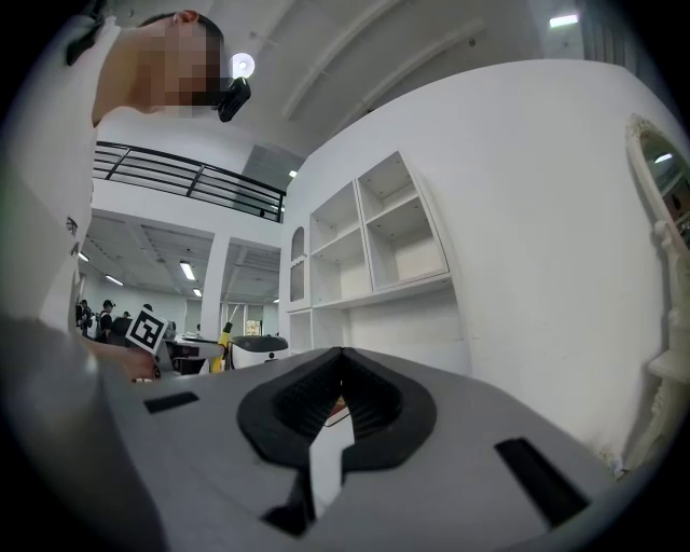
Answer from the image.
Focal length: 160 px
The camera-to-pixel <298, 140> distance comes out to 3.44m.
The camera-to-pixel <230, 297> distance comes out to 5.32m.
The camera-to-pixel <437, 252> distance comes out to 0.68m.
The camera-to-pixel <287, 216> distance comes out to 2.42m.
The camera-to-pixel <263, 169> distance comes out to 3.89m.
